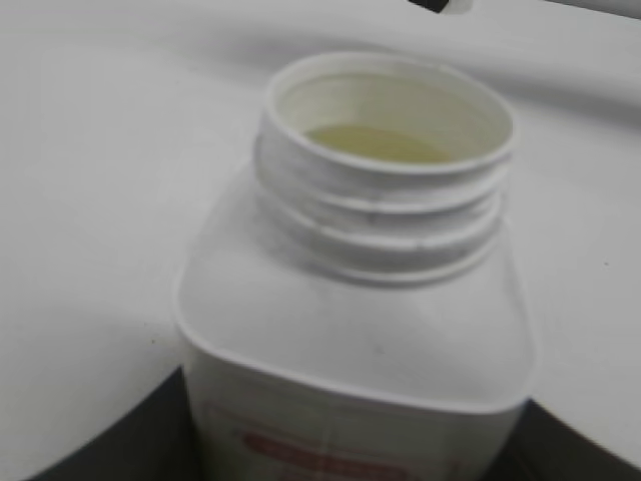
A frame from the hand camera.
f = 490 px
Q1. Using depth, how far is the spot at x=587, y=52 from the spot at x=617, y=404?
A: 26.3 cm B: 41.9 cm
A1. A

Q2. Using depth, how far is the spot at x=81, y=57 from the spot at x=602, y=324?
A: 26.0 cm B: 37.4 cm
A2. A

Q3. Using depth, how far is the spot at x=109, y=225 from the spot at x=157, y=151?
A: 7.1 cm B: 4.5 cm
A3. B

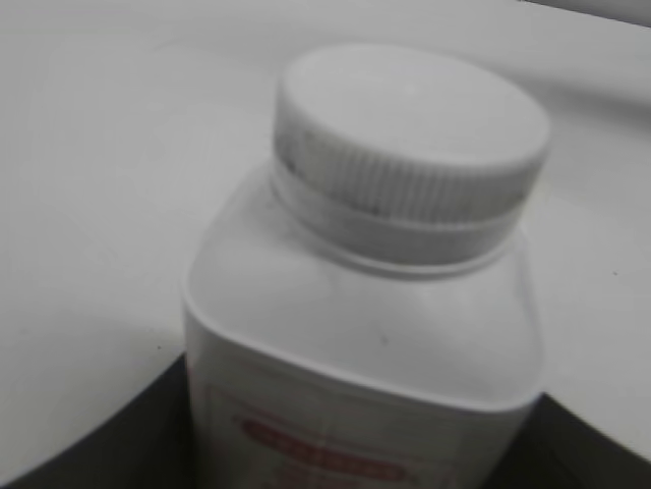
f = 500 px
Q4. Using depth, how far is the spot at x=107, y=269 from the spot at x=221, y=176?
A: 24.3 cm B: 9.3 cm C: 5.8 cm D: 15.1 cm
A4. C

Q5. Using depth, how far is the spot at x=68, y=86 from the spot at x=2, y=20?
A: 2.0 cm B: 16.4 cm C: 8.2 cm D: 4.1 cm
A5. C

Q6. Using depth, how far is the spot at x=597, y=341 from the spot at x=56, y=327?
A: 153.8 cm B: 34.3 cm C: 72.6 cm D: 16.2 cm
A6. D

